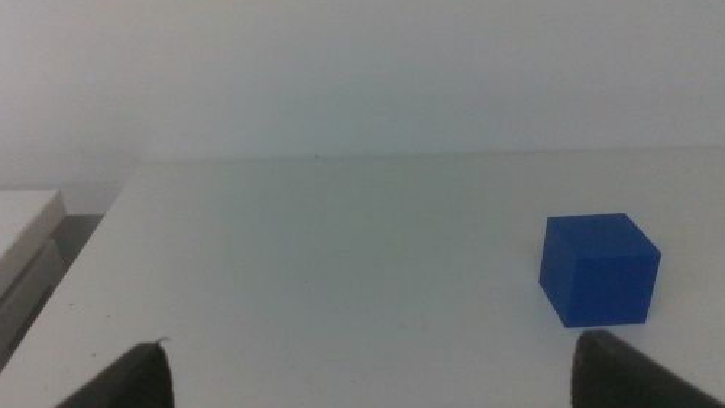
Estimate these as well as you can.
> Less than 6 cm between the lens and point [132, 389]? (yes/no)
No
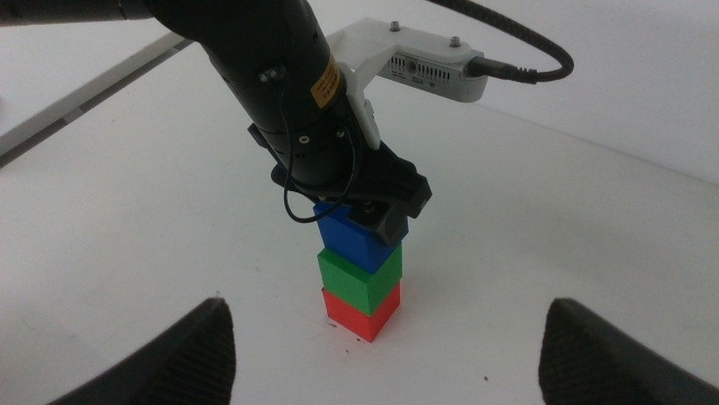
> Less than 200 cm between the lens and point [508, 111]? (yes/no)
Yes
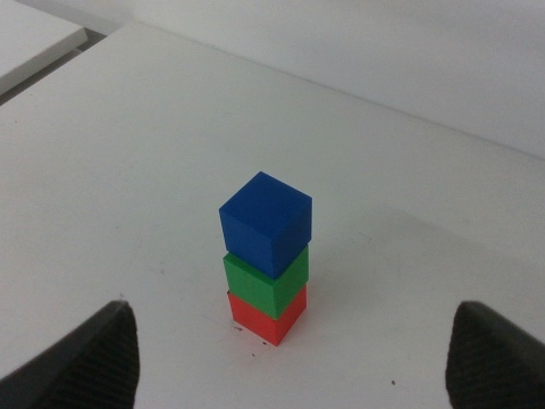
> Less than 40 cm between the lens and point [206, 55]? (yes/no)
No
